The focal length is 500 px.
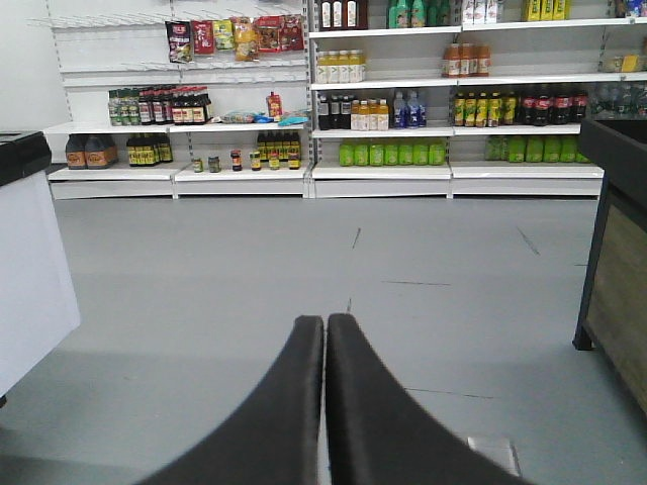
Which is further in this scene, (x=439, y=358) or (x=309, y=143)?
(x=309, y=143)

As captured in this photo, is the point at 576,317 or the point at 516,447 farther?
the point at 576,317

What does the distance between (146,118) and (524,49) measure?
98.27 inches

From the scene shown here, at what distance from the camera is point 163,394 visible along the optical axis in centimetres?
153.6

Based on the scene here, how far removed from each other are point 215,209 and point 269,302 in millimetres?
1274

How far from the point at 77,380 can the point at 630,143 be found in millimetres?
1712

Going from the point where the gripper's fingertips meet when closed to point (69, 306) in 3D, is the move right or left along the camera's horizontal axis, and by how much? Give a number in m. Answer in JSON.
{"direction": "left", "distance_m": 0.649}

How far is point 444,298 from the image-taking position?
2014 millimetres

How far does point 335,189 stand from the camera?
10.714ft

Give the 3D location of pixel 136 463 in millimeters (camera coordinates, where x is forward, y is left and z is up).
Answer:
(1292, 471, -602)

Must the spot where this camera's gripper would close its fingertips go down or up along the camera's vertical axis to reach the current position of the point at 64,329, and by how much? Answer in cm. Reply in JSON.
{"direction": "down", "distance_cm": 22.8}

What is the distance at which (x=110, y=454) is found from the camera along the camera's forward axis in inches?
52.13

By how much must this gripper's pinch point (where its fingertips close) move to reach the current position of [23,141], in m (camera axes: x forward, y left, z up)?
(0.994, 0.656, 0.220)

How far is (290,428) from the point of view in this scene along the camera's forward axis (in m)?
0.07

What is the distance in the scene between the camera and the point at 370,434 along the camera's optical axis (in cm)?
7.0

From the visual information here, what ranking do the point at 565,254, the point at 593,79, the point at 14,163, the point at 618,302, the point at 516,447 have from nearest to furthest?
the point at 14,163, the point at 516,447, the point at 618,302, the point at 565,254, the point at 593,79

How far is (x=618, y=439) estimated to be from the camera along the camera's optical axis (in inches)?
51.49

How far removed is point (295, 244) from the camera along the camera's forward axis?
2.59 meters

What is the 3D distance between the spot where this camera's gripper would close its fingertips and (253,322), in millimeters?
1821

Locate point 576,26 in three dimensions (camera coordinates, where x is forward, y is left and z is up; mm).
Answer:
(3059, -1547, 1223)

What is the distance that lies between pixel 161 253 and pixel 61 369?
93.8cm

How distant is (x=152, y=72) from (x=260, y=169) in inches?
40.79

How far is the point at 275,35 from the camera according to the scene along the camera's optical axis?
3304 millimetres

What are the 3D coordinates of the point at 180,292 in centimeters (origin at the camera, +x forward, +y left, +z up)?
(214.9, 60.4, -27.8)

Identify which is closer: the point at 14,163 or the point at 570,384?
the point at 14,163

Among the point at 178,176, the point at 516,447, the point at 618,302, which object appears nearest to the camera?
the point at 516,447

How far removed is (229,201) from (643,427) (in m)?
2.53
